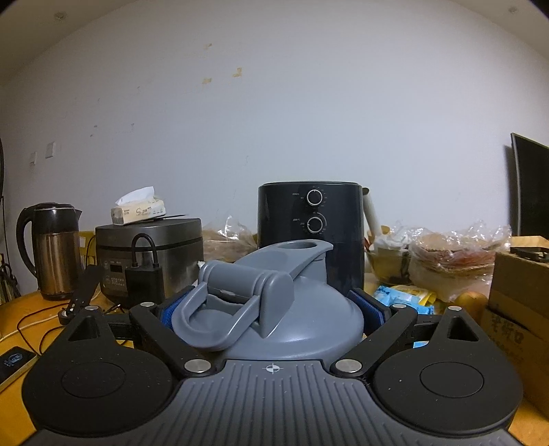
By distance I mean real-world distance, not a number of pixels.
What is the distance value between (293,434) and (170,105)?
1.232 m

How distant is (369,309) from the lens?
110 mm

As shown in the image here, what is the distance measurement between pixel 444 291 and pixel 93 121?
1621mm

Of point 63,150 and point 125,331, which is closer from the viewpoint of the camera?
point 125,331

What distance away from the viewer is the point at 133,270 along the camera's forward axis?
423 millimetres

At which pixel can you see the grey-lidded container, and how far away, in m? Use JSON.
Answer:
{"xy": [294, 319], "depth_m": 0.092}

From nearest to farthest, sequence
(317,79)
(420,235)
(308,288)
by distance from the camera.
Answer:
(308,288), (420,235), (317,79)

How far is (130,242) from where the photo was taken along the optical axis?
1.578ft

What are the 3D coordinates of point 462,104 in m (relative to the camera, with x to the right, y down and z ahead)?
(0.948, -0.635, 0.895)

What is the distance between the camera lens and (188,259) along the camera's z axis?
0.610 metres

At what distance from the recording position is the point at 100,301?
20.30 inches

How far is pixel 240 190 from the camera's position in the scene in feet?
3.305

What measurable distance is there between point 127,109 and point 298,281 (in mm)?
1319

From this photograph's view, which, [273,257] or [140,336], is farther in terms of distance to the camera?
[273,257]

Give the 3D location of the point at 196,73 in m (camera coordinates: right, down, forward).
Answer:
(-0.353, -0.726, 0.977)

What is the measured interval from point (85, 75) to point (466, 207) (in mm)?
2208

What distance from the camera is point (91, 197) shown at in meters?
1.059

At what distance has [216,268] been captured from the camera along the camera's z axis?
10.6cm
